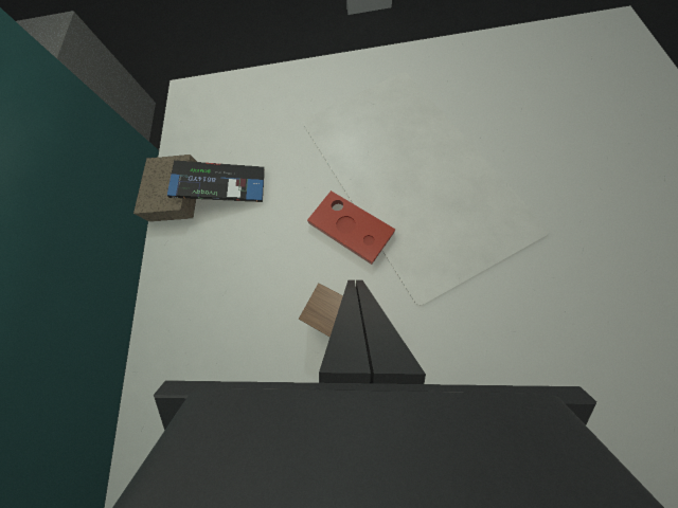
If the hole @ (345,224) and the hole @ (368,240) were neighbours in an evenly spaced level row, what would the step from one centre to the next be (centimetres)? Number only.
4.2
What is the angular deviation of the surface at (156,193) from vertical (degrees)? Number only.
90
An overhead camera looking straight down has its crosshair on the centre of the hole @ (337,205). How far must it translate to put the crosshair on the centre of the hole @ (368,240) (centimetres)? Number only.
7.4
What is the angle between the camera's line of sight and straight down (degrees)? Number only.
18
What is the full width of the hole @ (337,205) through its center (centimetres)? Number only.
1.9
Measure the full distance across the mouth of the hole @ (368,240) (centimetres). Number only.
1.6
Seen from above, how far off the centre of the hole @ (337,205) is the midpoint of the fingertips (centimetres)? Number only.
15.6
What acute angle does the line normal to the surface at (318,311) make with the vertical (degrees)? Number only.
0
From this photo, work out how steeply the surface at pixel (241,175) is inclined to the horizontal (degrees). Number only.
15
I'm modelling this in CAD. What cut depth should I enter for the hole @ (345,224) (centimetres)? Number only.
0.3
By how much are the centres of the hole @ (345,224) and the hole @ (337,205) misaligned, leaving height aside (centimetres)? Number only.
3.5
